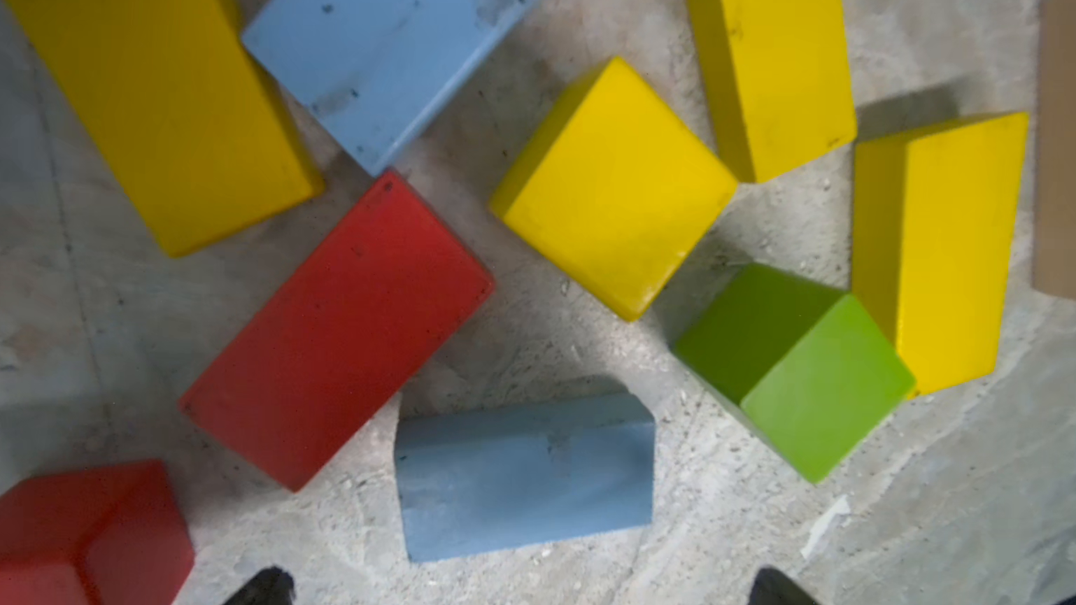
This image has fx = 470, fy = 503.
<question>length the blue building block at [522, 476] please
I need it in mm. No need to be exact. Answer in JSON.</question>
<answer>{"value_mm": 60}</answer>
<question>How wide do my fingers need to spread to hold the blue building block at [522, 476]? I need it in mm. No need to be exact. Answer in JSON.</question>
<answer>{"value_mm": 32}</answer>
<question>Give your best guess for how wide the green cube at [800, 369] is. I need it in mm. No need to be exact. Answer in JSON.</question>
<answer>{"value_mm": 30}</answer>
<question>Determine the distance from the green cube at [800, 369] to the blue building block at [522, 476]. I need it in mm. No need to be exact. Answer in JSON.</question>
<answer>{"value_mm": 63}</answer>
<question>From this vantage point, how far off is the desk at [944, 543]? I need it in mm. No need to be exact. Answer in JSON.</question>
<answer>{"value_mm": 160}</answer>
